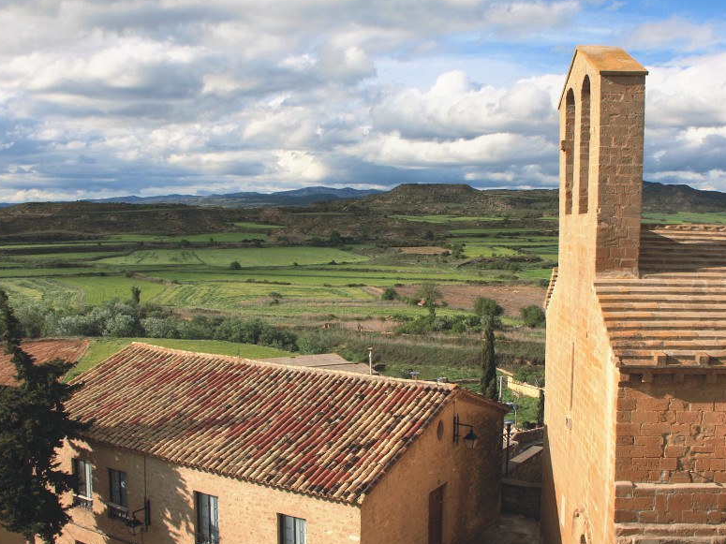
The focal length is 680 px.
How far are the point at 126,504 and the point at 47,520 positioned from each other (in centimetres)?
156

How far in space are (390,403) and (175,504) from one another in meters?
4.86

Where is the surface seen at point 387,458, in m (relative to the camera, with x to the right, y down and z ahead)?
(0.45, 3.39, 12.31)

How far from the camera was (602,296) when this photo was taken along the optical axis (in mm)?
9834

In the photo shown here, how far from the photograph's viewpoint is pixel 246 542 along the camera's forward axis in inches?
516

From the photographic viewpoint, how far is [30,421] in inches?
552

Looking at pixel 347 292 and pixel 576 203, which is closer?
pixel 576 203

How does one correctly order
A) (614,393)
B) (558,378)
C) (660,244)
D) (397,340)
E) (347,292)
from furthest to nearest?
1. (347,292)
2. (397,340)
3. (558,378)
4. (660,244)
5. (614,393)

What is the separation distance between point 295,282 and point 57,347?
29969mm

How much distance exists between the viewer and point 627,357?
8.74 metres

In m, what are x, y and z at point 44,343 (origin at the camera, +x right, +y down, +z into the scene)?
(-18.74, 4.23, 41.44)

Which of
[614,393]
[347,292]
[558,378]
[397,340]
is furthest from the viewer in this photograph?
[347,292]

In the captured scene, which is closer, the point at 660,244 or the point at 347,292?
the point at 660,244

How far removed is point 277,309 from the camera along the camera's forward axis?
57919 millimetres

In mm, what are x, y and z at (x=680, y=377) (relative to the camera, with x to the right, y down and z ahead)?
(4205, 1402, 8751)

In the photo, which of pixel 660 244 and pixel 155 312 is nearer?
pixel 660 244

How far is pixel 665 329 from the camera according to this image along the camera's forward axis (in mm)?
9215

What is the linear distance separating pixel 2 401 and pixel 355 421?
283 inches

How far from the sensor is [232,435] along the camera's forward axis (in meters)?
14.1

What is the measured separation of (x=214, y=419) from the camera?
1495cm

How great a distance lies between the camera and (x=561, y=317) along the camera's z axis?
12.9m

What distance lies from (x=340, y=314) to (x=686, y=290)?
153 feet

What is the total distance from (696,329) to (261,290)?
186ft
